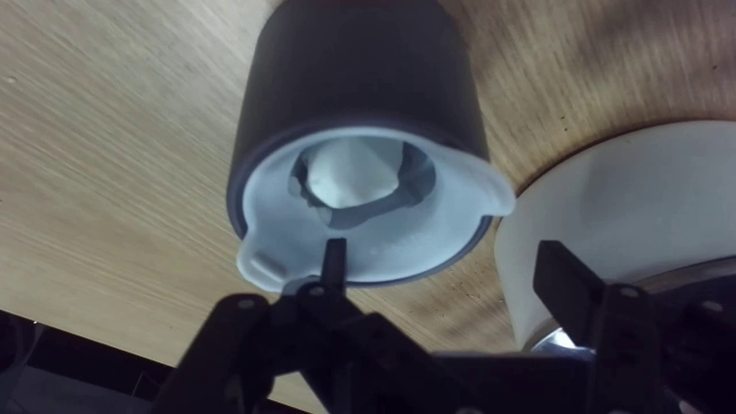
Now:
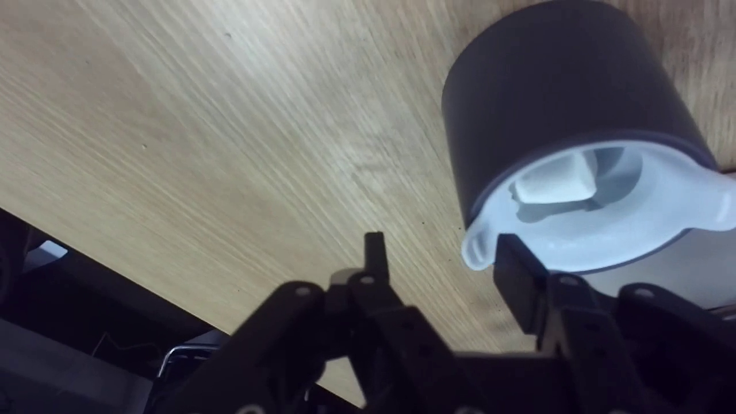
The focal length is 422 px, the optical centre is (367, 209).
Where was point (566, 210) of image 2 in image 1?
[382, 211]
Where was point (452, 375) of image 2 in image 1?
on the gripper
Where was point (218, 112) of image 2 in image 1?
[48, 156]
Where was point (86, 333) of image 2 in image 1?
[123, 374]
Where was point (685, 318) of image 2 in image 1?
on the gripper
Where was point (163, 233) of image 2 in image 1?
[67, 282]
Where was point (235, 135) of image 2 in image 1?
[78, 176]
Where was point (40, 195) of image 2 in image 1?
out of view
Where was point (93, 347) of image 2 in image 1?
[132, 387]
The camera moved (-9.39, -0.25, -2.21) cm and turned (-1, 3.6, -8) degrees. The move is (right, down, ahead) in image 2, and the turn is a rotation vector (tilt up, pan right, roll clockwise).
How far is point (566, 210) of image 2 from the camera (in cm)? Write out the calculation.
Match in image 1: (382, 211)
Lens distortion: small
Corrected for the turn = (382, 211) rotated by (1, -3.6, 8) degrees = (356, 204)
Shift in x = 356 − 566 = -210 px
Pixels from centre = 356 − 367 = -11 px
Depth = (focal length × move right − pixels from centre × move ahead) ÷ shift = (422 × (-9.39) − (-11) × (-2.21)) ÷ (-210) = (-3962.58 − 24.31) ÷ (-210) = -3986.89 ÷ (-210) = 19.0 cm
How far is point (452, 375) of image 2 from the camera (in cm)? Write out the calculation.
Match in image 1: it moves with the camera, so can't triangulate
Estimated depth ≈ 7.8 cm
